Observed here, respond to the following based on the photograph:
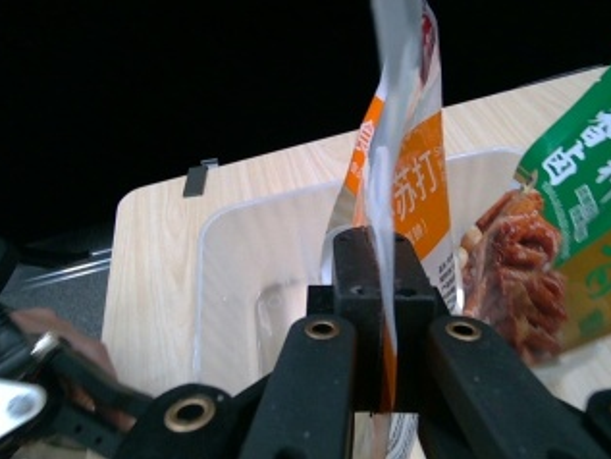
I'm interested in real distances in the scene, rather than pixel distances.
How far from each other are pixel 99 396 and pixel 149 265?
21.2cm

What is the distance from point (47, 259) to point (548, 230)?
4.496 ft

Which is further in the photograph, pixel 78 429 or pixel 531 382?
pixel 78 429

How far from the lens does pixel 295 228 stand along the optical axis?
0.32 m

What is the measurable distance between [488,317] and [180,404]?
0.782ft

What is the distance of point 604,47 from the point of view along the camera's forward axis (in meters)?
1.03

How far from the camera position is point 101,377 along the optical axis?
0.20 m

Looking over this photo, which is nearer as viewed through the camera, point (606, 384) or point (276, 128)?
point (606, 384)

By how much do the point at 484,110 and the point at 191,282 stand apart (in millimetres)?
361

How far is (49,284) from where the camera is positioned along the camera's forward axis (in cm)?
124.3

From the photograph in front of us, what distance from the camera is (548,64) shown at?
104.0cm

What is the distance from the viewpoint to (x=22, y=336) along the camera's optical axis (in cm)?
19.1

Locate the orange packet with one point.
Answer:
[405,180]

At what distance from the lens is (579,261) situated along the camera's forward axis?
20.0 cm

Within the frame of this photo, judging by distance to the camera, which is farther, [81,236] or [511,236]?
[81,236]

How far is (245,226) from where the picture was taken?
1.005 ft

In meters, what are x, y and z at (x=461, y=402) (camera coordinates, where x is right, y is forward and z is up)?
(0.022, 0.057, -0.024)

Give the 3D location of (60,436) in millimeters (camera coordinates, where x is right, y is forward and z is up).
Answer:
(-109, 191, -93)
